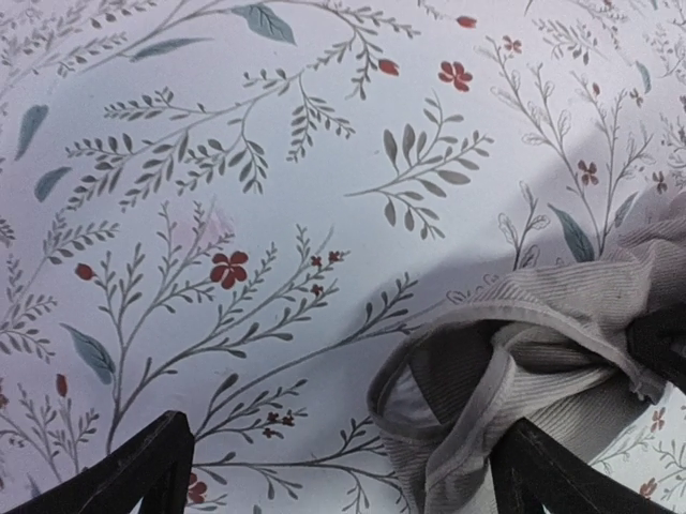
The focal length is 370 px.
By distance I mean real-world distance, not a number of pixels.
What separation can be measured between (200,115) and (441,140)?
100 millimetres

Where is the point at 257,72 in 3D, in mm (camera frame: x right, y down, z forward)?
(-35, -77, 141)

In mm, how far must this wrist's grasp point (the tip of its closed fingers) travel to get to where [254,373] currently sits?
44

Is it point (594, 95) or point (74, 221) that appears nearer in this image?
point (74, 221)

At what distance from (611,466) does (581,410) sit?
0.262ft

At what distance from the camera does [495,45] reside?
0.152 m

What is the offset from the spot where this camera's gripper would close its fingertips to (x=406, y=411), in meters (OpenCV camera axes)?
(0.024, 0.006, 0.029)

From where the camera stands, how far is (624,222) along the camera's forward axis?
144 millimetres

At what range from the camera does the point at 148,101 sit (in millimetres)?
136

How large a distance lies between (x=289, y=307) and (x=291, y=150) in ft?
0.196

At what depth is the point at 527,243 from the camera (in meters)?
0.138

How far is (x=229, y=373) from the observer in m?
0.123

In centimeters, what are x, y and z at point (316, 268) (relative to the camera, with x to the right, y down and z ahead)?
(-0.8, 0.6, 13.1)

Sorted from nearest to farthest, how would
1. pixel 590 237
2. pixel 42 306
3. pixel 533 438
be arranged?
pixel 533 438 → pixel 42 306 → pixel 590 237

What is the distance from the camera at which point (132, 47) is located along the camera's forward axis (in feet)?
0.457

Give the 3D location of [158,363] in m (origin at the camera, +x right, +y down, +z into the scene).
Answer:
(-0.068, 0.042, 0.122)

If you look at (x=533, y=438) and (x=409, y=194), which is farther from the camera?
(x=409, y=194)

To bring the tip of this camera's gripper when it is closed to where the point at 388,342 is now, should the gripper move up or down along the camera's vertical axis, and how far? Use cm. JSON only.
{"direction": "up", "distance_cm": 1.9}

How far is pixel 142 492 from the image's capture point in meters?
0.064

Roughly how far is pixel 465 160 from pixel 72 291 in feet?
0.563

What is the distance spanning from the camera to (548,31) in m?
0.158

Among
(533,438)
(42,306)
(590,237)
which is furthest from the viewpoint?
(590,237)

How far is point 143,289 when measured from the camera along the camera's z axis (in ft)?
0.410

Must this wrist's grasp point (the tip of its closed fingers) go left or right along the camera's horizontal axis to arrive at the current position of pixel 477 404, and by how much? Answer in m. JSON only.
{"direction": "right", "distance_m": 0.037}

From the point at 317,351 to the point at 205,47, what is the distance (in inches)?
5.51

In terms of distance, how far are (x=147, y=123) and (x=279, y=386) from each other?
0.392 ft

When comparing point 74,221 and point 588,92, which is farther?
point 588,92
